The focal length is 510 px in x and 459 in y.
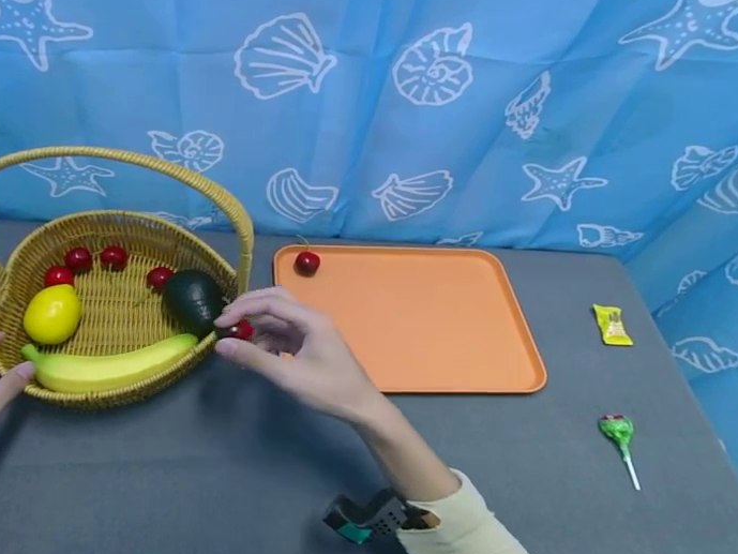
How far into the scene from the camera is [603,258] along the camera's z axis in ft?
2.615

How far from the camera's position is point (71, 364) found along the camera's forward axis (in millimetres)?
457

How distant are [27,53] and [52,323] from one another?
296 millimetres

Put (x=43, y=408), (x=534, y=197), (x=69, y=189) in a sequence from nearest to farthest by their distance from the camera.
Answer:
1. (x=43, y=408)
2. (x=69, y=189)
3. (x=534, y=197)

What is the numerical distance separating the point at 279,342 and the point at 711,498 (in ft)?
1.527

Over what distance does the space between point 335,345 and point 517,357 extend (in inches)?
11.93

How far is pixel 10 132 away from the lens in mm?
482

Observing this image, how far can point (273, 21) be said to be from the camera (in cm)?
43.6

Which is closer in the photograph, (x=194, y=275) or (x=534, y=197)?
(x=194, y=275)

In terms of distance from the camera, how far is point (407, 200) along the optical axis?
0.657 m

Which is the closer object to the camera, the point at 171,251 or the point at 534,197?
the point at 171,251

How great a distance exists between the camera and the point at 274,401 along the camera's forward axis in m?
0.549

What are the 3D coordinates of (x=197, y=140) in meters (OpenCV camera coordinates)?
(-0.188, -0.169, 0.534)

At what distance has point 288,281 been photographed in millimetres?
653

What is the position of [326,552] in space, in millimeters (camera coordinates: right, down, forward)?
(-40, 276, 474)

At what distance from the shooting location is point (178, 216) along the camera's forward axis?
64.3 cm

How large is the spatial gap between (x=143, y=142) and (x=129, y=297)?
20.6 cm

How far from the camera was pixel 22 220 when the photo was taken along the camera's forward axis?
62.6 cm

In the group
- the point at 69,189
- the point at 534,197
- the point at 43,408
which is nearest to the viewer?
the point at 43,408

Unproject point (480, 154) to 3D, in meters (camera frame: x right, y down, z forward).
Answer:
(0.124, -0.157, 0.617)

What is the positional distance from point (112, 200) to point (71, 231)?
8.3cm

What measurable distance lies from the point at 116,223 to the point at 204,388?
24.6 cm
